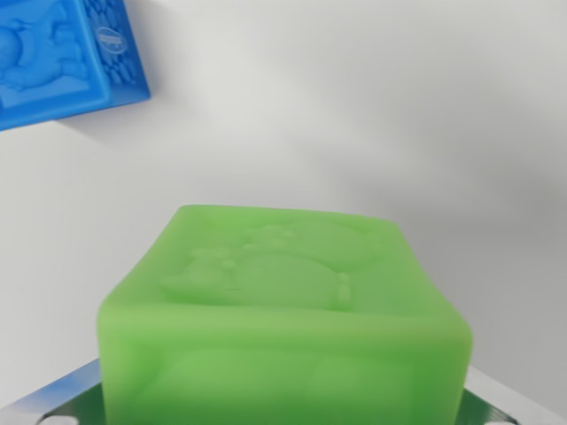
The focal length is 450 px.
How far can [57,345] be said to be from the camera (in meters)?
0.272

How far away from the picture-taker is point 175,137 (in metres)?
0.239

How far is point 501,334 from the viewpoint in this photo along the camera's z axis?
27.1cm

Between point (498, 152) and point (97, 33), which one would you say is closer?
point (97, 33)

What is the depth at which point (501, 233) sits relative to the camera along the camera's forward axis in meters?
0.254

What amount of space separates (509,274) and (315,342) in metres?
0.227

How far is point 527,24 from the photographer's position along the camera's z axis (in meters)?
0.224

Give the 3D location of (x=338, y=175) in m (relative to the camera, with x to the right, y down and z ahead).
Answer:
(0.026, -0.021, 0.245)

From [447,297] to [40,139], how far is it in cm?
24.2

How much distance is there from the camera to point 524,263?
259mm

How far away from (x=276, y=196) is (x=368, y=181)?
2.02 inches

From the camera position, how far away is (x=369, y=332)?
70 millimetres

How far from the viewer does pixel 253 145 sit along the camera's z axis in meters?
0.240

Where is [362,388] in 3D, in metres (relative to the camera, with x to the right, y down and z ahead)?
(0.012, 0.028, 0.073)

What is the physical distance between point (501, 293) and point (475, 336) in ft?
0.100

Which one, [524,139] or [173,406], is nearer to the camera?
[173,406]

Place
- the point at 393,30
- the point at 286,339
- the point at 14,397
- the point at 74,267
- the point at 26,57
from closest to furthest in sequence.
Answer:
the point at 286,339, the point at 26,57, the point at 393,30, the point at 74,267, the point at 14,397

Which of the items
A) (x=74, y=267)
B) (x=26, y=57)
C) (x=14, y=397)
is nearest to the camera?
(x=26, y=57)

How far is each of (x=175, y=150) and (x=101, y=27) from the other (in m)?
0.069

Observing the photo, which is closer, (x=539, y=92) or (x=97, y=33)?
(x=97, y=33)

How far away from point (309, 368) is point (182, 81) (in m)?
0.194

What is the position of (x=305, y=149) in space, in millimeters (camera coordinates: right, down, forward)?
(8, -35, 241)

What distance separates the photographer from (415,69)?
23.0 cm
